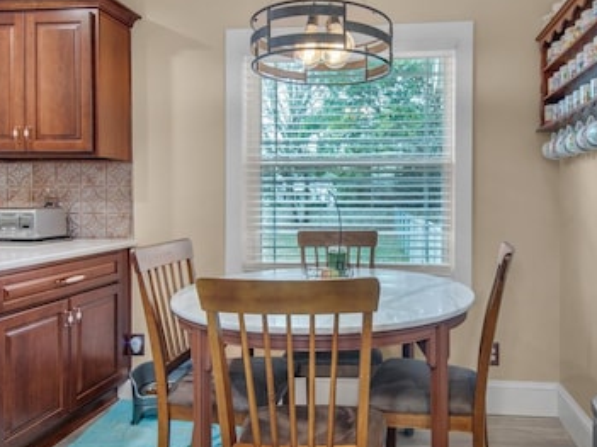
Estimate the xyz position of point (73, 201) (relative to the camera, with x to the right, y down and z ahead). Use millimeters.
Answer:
(-1299, -135, 3265)

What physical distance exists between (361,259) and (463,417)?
47.0 inches

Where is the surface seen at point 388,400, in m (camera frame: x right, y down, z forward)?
(0.32, 0.62, 1.86)

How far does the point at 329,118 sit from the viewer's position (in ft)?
9.65

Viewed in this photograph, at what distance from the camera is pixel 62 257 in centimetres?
259

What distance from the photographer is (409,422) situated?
182cm

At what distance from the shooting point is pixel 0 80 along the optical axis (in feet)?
9.64

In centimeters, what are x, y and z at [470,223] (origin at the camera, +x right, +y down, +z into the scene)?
(94, 0, 279)

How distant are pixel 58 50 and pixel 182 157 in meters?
0.82

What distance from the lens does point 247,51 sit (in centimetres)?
303

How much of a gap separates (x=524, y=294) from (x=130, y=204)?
7.57 ft

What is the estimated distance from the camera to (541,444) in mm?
2432

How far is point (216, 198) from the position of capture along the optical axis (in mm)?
3114

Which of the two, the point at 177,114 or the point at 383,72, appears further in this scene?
the point at 177,114

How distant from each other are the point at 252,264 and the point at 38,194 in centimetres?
133

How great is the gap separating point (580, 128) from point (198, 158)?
2036 mm

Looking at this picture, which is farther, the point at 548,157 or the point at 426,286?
the point at 548,157

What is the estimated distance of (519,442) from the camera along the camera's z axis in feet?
8.07

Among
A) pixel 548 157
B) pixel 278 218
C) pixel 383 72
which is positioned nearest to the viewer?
pixel 383 72

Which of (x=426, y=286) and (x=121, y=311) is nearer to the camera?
(x=426, y=286)

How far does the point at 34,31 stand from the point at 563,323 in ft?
10.4

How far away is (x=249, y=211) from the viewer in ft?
10.1

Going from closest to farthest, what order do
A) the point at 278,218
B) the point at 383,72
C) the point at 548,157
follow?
the point at 383,72 < the point at 548,157 < the point at 278,218
